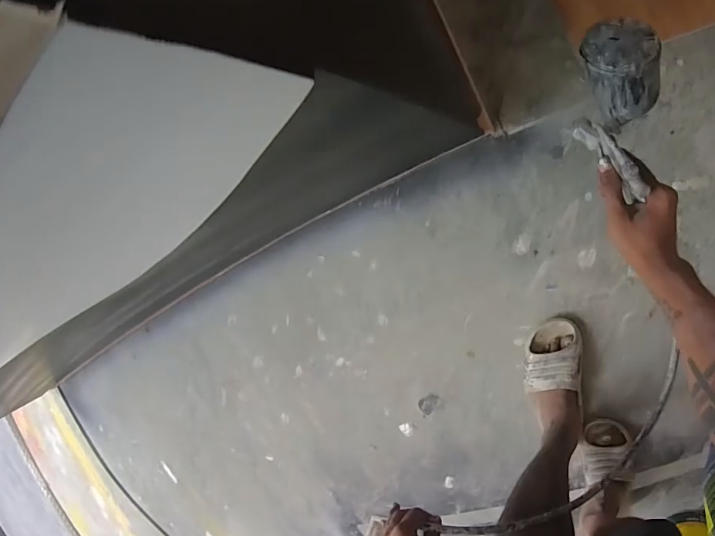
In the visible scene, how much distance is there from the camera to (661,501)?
0.812 meters

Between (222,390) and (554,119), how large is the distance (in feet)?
3.417

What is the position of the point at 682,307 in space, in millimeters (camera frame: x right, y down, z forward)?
(302, 40, 369)

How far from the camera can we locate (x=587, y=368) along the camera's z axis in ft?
2.737

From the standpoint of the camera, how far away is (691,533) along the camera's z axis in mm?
734

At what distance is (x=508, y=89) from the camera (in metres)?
0.794

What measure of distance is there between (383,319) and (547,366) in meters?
0.351

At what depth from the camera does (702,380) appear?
0.325 meters

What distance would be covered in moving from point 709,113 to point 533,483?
0.730 meters

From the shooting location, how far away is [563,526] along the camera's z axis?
22.36 inches

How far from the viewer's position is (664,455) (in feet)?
2.580

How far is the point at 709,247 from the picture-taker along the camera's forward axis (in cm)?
69.8

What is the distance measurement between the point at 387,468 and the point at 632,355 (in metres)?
0.630

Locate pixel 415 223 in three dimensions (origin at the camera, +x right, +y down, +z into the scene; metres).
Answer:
(0.114, -0.088, 0.927)

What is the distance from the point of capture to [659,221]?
40.6 centimetres

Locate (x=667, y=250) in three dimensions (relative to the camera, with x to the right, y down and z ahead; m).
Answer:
(0.311, -0.018, 0.407)
